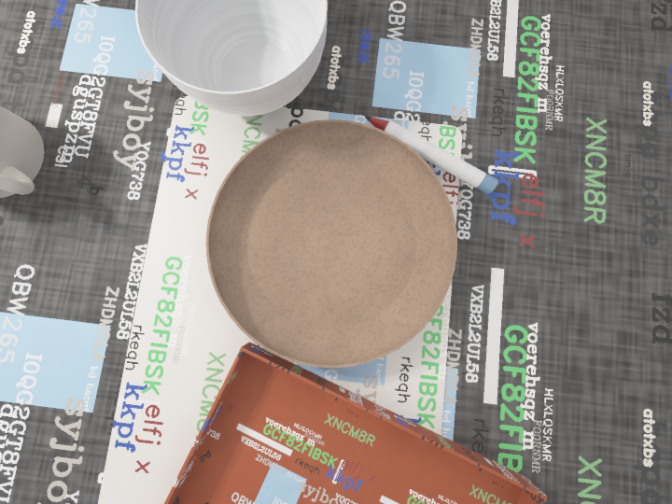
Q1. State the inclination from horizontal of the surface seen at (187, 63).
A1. 54°

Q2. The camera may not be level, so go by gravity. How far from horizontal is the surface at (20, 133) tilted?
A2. 90°

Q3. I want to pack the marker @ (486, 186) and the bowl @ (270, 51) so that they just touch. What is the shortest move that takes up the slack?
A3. 52 millimetres

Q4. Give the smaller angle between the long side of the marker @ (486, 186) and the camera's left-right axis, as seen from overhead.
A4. 31°

